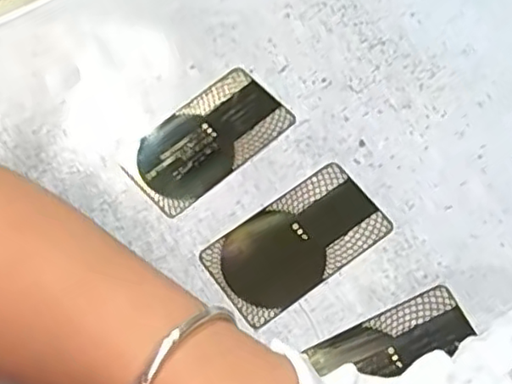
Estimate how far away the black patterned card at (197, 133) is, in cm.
35.4
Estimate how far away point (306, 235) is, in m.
0.326
